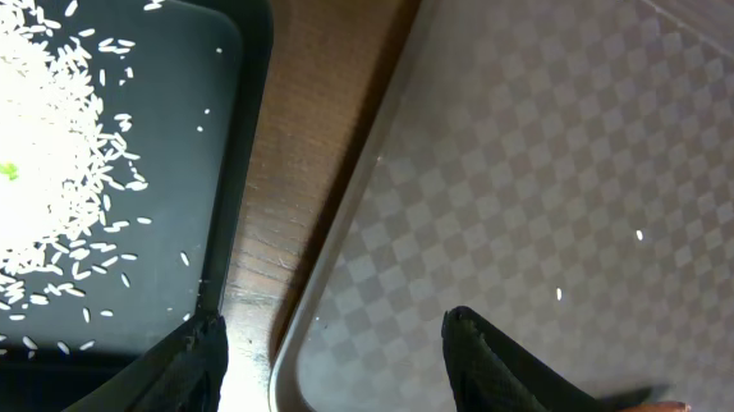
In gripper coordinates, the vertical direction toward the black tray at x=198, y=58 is up.
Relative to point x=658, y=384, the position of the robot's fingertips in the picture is higher.
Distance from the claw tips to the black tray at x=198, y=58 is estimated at 0.132 m.
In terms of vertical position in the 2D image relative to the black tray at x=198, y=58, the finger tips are further down.
